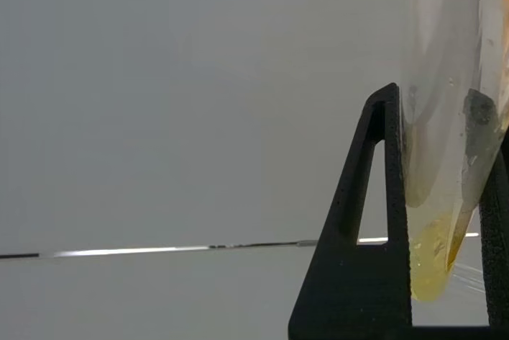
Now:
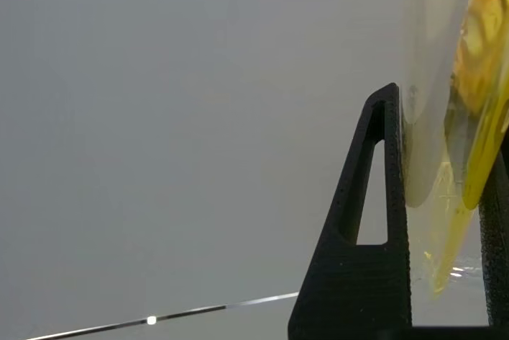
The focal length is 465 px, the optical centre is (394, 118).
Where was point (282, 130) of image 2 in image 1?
[238, 82]
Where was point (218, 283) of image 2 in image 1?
[146, 227]
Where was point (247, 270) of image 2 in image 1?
[180, 218]
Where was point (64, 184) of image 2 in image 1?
out of view
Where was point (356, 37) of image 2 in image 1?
[328, 4]
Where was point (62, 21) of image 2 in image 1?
out of view
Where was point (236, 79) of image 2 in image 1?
[195, 16]
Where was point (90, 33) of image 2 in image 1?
out of view
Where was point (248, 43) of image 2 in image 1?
out of view
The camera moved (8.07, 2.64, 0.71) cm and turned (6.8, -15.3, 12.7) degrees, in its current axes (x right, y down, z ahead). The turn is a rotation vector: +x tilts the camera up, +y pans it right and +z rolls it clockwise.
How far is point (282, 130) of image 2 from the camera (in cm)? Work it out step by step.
Same point in image 1: (238, 82)
Lens distortion: small
With the camera's turn undone = (238, 82) rotated by (-6.8, 15.3, -12.7) degrees = (369, 158)
Disparity in x = 369 - 282 = 87 px
Pixels from centre = 369 - 394 = -25 px
Depth = (focal length * move right - pixels from centre * move ahead) / disparity = (465 * 8.07 - (-25) * 0.71) / 87 = (3752.55 - (-17.75)) / 87 = 3770.3 / 87 = 43.3 cm
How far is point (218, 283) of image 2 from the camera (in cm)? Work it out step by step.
Same point in image 1: (146, 227)
Lens distortion: small
With the camera's turn undone = (146, 227) rotated by (-6.8, 15.3, -12.7) degrees = (315, 311)
Disparity in x = 315 - 218 = 97 px
Pixels from centre = 315 - 394 = -79 px
Depth = (focal length * move right - pixels from centre * move ahead) / disparity = (465 * 8.07 - (-79) * 0.71) / 97 = (3752.55 - (-56.09)) / 97 = 3808.64 / 97 = 39.3 cm
